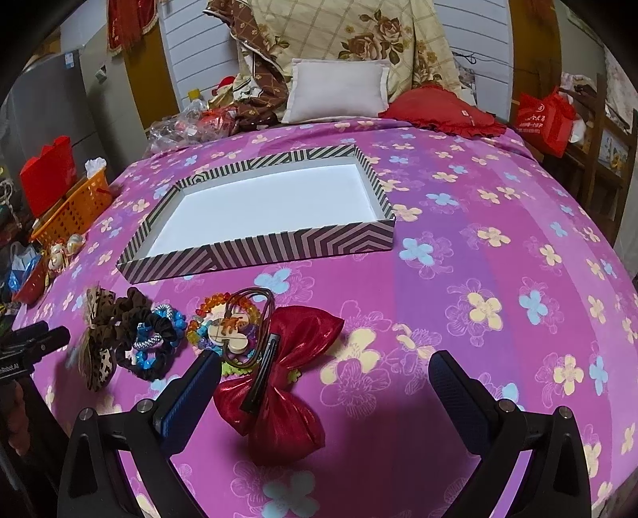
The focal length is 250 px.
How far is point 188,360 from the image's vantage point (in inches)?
7.15

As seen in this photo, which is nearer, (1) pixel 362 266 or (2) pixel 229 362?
(2) pixel 229 362

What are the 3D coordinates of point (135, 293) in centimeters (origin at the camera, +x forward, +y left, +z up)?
(21.5, 20.5, -1.2)

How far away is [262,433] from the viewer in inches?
4.91

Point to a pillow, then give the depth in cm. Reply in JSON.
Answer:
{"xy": [339, 90], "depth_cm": 73.4}

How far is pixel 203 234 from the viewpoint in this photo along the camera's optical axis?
29.9cm

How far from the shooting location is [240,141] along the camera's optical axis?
2.039ft

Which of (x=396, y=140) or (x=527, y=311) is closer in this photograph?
(x=527, y=311)

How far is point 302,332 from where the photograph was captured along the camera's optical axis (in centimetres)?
15.6

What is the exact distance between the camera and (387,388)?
0.153 meters

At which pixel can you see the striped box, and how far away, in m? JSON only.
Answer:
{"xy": [259, 249], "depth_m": 0.227}

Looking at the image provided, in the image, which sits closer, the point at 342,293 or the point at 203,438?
the point at 203,438

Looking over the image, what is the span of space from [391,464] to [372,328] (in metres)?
0.103

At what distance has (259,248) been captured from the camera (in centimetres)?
22.6

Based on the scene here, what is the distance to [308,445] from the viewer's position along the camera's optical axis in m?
0.124

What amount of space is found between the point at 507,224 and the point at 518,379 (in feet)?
0.709

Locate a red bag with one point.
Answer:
(544, 118)

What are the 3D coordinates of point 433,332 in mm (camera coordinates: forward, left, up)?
(175, -88, -39)

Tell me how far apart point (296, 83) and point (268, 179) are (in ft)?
2.590

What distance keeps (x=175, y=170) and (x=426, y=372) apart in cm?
73.0
